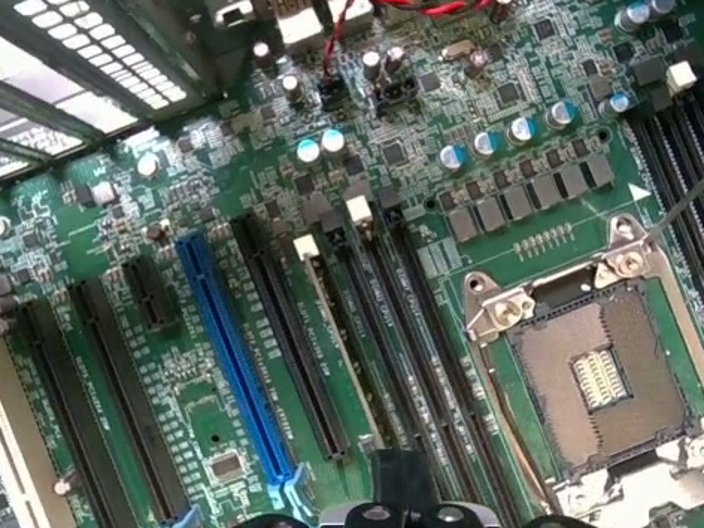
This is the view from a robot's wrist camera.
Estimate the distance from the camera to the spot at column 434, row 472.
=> 20.7 centimeters
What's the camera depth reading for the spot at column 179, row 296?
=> 21.1 centimeters
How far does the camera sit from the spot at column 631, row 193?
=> 20.7 centimeters
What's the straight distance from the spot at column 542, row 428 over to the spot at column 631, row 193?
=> 9.0 centimeters
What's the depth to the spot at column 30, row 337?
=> 20.0 centimeters
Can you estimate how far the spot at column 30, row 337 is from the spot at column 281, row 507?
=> 10.5 centimeters
